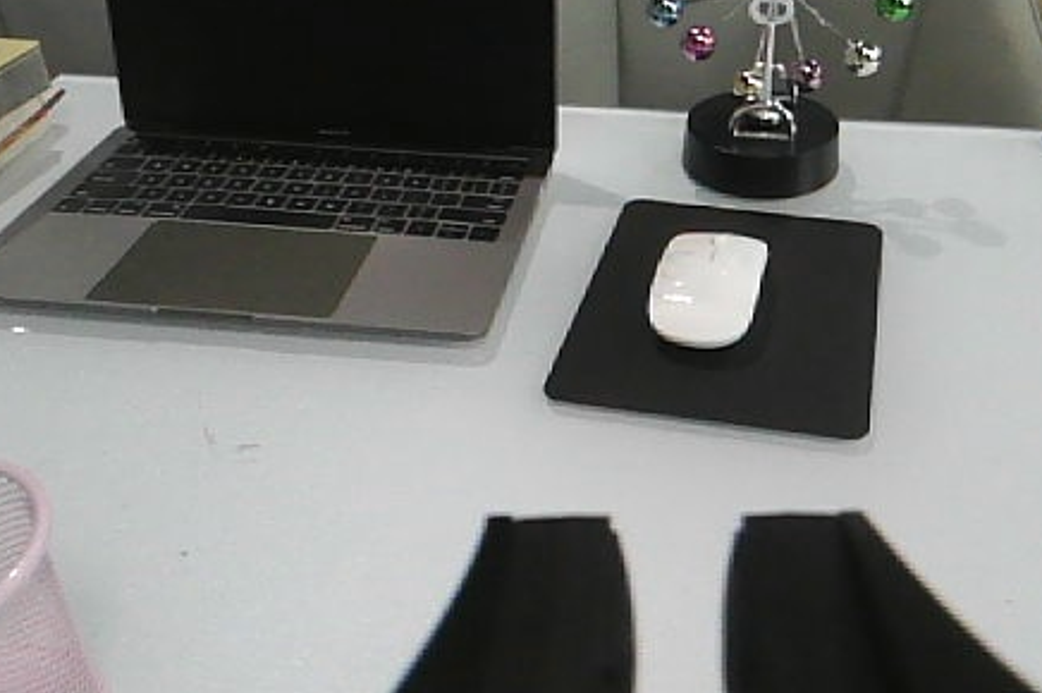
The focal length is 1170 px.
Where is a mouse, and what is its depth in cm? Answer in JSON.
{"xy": [708, 278], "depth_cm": 64.2}
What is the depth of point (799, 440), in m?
0.570
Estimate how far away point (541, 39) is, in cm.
76.4
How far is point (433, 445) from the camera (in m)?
0.563
